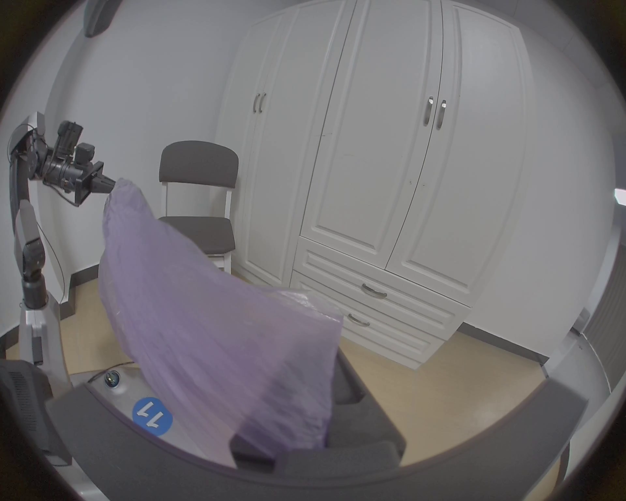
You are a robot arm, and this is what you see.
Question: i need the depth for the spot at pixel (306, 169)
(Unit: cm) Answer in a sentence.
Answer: The camera sees the spot at pixel (306, 169) at a depth of 66.9 cm.

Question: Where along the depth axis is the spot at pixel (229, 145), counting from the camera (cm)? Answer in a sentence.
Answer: The spot at pixel (229, 145) is at a depth of 84.3 cm.

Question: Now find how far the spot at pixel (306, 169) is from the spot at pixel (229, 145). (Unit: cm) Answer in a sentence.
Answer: The distance from the spot at pixel (229, 145) to the spot at pixel (306, 169) is 57.9 cm.

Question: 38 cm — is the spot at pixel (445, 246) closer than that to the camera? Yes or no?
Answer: no

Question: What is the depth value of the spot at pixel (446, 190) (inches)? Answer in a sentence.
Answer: The estimated depth of the spot at pixel (446, 190) from the camera is 17.8 in.

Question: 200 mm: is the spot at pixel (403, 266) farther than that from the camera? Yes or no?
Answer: yes

